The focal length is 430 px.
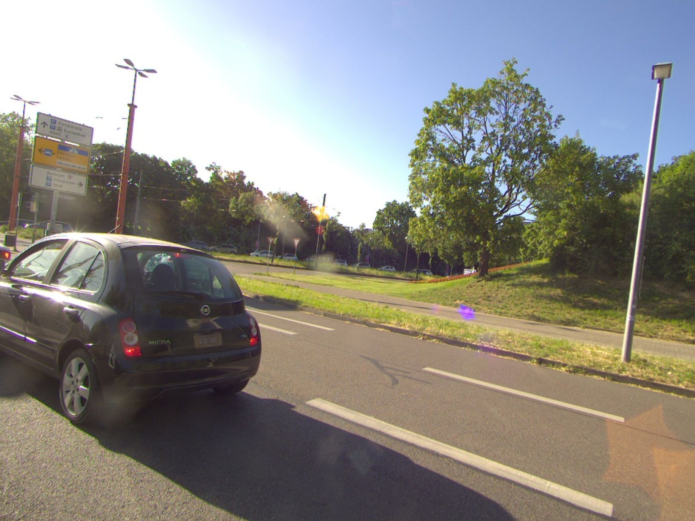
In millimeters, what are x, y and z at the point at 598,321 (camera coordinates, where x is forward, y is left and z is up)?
(15262, -9324, -2179)

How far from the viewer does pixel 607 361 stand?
884cm

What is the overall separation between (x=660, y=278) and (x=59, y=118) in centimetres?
2816

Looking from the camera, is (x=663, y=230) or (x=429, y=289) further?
(x=429, y=289)

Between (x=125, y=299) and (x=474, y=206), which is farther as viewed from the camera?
(x=474, y=206)

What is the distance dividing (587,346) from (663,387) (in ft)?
10.3

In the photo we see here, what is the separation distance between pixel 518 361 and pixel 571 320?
26.3 feet

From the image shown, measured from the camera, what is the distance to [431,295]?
23484mm

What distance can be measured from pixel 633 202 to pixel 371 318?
1599 centimetres

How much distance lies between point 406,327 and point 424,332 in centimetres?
59

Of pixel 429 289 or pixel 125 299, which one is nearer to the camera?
pixel 125 299

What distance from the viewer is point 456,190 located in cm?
1960

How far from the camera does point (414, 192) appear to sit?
23161 mm

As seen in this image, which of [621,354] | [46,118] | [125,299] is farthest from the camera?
[46,118]

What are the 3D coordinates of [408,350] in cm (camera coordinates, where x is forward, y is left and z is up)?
(873, -126, -178)

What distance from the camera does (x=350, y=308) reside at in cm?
1375

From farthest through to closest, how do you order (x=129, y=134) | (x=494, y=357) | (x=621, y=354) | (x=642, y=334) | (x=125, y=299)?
1. (x=129, y=134)
2. (x=642, y=334)
3. (x=621, y=354)
4. (x=494, y=357)
5. (x=125, y=299)

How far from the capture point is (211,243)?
74907mm

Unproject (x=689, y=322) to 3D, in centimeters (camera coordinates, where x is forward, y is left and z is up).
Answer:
(1418, -1195, -209)

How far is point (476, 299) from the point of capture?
66.4 feet

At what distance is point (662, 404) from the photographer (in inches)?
260

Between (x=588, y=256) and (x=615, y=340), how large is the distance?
858 cm

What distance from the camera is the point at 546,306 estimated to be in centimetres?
1756
